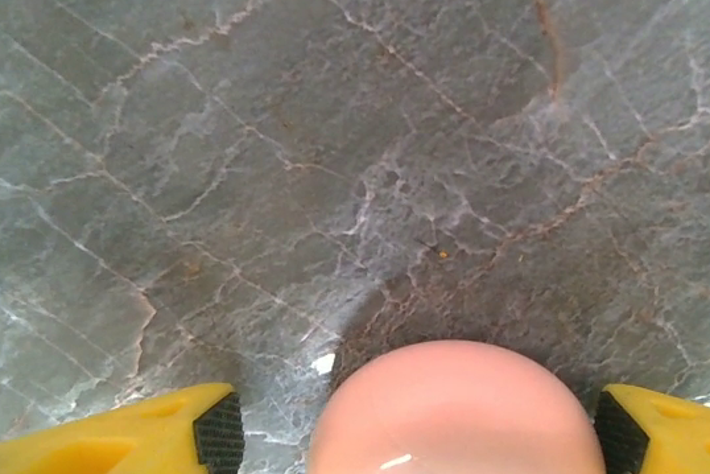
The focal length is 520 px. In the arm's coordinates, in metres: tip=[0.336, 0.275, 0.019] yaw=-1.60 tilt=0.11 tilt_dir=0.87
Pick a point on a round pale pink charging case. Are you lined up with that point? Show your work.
Round pale pink charging case: pixel (446, 436)
Spot straight below the gripper: (417, 407)
Gap right in the picture ≈ 0.006 m
Gap up in the picture ≈ 0.008 m (measured parallel to the ground, though from here the point appears below the landing spot)
Picture right, in the arm's axes = (cos(yaw), sin(yaw)) = (cos(-1.60), sin(-1.60)) = (-0.029, -1.000)
Picture up, in the arm's axes = (-sin(yaw), cos(yaw)) = (1.000, -0.029)
Move = gap right × picture right + gap up × picture up = 0.006 × (-0.029, -1.000) + 0.008 × (1.000, -0.029) = (0.008, -0.006) m
Target = tip + move = (0.336, 0.275) + (0.008, -0.006) = (0.344, 0.269) m
Length of the move = √(0.008² + (-0.006)²) = 0.010 m
Lined up (within 0.02 m)? 0.010 < 0.02, so yes
